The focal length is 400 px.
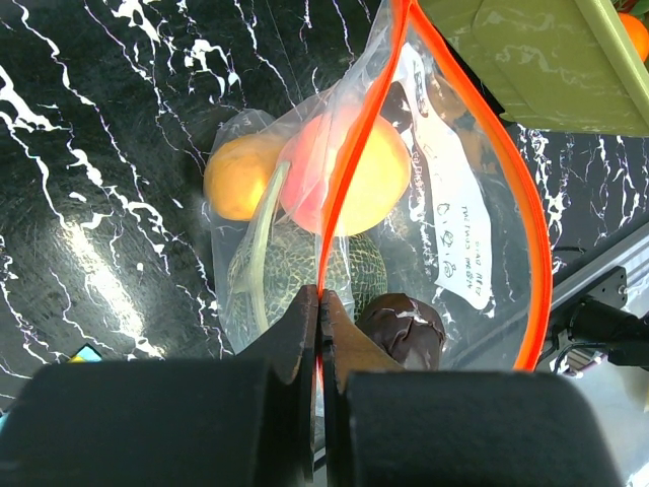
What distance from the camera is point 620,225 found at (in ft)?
1.83

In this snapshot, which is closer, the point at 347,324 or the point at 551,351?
the point at 347,324

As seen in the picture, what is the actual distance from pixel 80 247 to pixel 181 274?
0.08m

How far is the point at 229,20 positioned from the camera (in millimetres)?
299

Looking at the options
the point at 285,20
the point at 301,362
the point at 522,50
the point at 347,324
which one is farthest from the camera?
the point at 285,20

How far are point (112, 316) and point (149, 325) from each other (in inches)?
1.17

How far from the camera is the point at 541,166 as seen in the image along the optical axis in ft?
1.53

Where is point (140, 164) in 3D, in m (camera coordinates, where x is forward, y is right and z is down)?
(0.299, -0.141, -0.063)

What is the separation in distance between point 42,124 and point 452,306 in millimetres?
428

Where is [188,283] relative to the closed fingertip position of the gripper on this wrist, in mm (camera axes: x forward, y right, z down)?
(186, -115, 12)

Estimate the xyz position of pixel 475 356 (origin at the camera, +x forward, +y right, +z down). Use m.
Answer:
(0.507, 0.192, 0.141)

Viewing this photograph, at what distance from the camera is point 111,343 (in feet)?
1.06

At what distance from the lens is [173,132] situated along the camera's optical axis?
0.994ft

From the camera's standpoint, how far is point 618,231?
56.0 centimetres

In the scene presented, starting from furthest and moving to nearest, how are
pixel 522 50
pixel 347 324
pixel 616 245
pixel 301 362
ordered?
1. pixel 616 245
2. pixel 522 50
3. pixel 347 324
4. pixel 301 362

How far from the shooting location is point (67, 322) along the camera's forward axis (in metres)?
0.30

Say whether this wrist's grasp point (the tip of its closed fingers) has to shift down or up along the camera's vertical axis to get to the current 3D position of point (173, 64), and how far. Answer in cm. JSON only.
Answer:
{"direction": "up", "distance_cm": 15.5}

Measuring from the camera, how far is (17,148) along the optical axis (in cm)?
26.7

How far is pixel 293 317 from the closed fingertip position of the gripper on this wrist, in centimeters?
3.9

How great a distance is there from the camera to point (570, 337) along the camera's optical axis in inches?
21.51

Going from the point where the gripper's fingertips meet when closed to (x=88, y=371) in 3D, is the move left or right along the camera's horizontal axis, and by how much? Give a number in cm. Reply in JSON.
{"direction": "left", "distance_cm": 1.9}

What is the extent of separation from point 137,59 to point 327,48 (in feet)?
0.49

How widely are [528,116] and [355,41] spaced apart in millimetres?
178

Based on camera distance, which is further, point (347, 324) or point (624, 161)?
point (624, 161)

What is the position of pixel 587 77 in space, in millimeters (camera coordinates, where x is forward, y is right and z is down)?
(268, 179, -116)

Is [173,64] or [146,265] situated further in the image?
[146,265]

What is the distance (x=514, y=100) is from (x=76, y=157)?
0.37 meters
